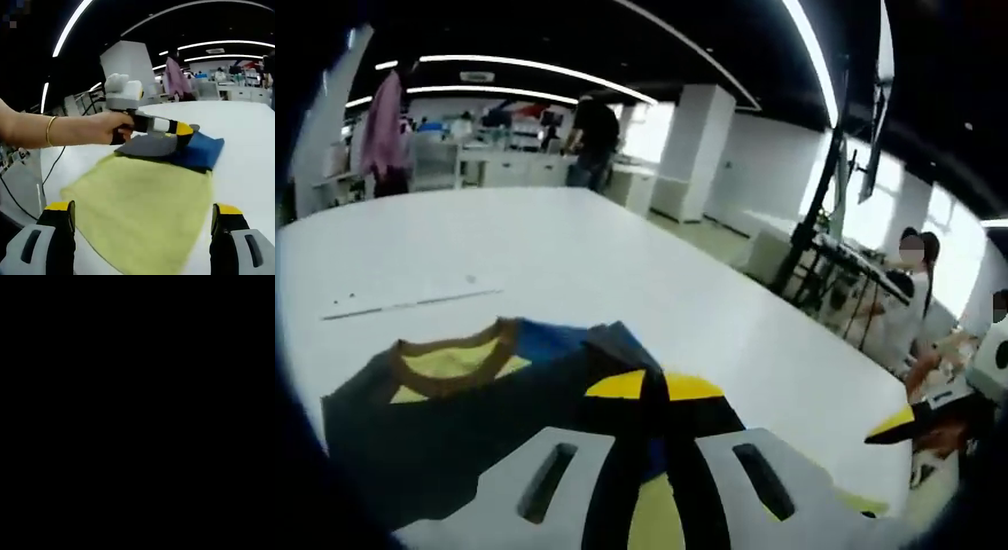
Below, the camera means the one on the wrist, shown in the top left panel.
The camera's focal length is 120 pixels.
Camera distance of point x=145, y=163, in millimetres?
320 mm
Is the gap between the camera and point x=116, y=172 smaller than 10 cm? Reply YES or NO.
NO
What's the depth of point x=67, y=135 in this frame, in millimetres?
188 mm
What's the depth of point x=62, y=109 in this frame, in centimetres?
465.5 cm
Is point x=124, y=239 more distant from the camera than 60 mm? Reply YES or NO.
YES
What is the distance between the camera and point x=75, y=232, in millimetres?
156 mm
